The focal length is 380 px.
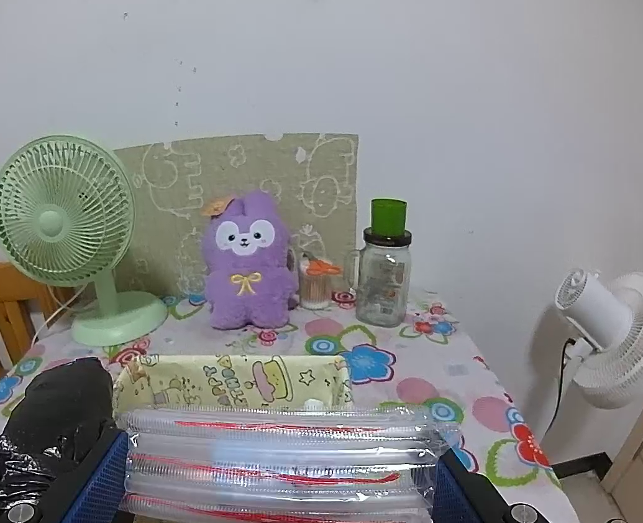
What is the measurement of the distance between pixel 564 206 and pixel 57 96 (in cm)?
101.0

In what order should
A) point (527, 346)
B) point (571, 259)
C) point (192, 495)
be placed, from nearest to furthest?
point (192, 495)
point (571, 259)
point (527, 346)

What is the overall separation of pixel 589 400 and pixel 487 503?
2.486 ft

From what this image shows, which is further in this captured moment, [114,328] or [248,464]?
[114,328]

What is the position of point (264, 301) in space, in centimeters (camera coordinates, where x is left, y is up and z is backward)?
(8.3, -5.8, -55.5)

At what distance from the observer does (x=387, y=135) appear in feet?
2.08

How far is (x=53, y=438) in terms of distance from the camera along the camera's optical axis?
0.10m

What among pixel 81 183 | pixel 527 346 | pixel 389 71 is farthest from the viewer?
pixel 527 346

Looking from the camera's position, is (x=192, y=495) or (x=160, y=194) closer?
(x=192, y=495)

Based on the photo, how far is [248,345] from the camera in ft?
1.70

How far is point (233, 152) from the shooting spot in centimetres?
61.9

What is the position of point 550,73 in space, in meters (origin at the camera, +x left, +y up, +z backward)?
(-0.465, 0.397, -0.602)

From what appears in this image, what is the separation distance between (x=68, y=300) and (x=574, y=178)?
1.07 metres

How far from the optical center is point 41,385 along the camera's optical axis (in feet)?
0.36

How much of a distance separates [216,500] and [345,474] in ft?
0.12

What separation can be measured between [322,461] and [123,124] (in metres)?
0.67

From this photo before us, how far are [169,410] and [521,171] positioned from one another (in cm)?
74.8

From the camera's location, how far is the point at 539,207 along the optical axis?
68.9cm

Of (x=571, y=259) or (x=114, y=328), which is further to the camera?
(x=571, y=259)

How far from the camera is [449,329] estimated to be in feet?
1.88

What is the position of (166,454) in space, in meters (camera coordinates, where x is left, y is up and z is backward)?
(0.043, -0.054, -0.092)

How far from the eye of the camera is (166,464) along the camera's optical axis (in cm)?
9.0

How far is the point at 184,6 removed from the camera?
1.716ft
